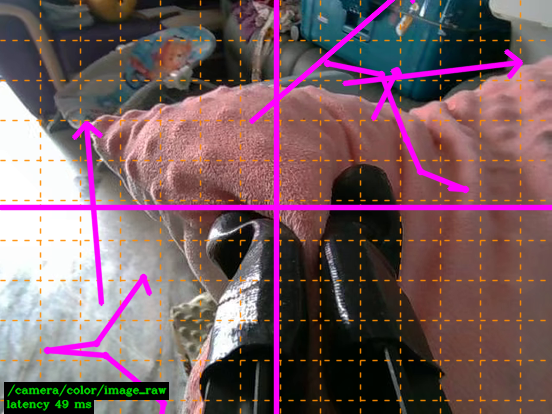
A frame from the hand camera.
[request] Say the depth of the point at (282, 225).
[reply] ~0.083 m
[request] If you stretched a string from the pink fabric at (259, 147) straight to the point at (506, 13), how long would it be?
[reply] ~0.812 m
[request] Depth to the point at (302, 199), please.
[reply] ~0.085 m
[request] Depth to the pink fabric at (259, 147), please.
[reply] ~0.099 m
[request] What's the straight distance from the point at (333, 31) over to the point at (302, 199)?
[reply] ~1.141 m
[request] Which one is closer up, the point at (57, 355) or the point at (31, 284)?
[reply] The point at (57, 355)
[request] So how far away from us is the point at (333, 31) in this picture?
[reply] ~1.081 m
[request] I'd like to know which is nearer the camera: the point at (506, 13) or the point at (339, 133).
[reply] The point at (339, 133)
